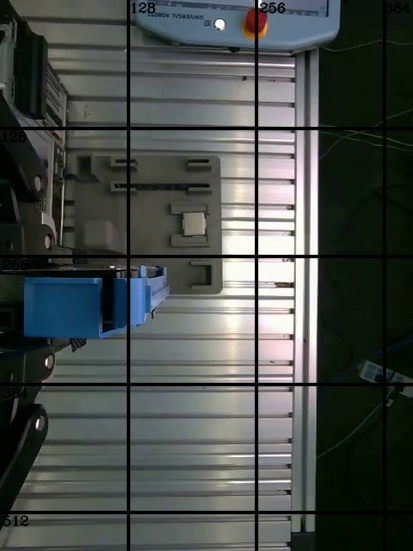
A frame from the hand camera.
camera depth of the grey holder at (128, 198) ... 0.508 metres
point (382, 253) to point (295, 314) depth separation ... 0.858 metres
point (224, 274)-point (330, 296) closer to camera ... Point (224, 274)
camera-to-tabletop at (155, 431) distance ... 0.516 metres
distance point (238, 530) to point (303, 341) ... 0.309 metres
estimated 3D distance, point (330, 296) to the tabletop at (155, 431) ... 1.048 metres
